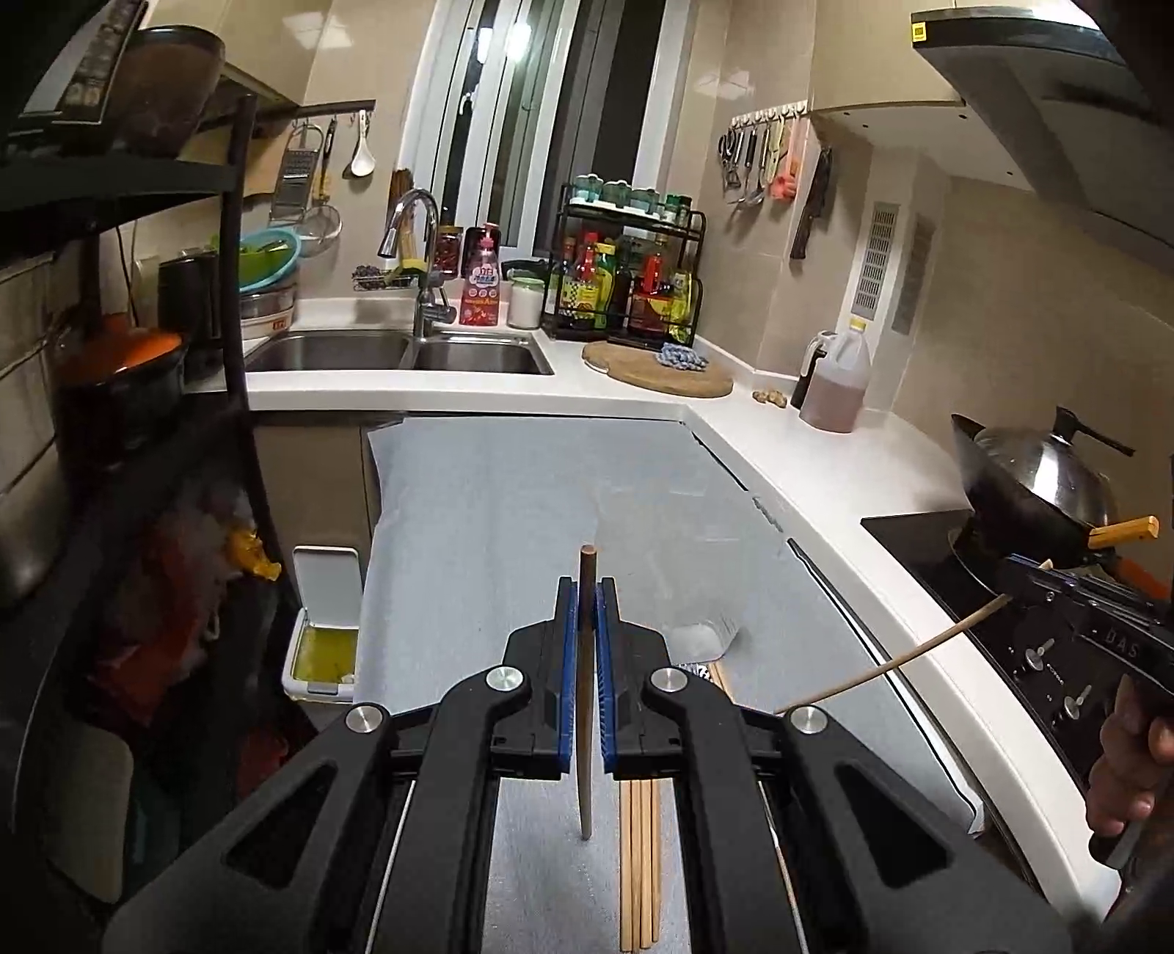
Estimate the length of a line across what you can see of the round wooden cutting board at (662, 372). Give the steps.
Physical size ≈ 33.3 cm
Edge pixels: (583, 357), (733, 387)
Size in the image = √((733 − 583)² + (387 − 357)²) = 153 px
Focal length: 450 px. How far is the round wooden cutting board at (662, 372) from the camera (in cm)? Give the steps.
Depth = focal length × physical size / size in the image = 450 × 33.3 / 153 = 97.9 cm
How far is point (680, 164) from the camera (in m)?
1.087
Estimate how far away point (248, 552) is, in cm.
68.0
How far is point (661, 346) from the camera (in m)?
1.136
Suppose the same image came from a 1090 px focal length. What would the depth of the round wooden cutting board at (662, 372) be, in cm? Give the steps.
Depth = focal length × physical size / size in the image = 1090 × 33.3 / 153 = 237.2 cm
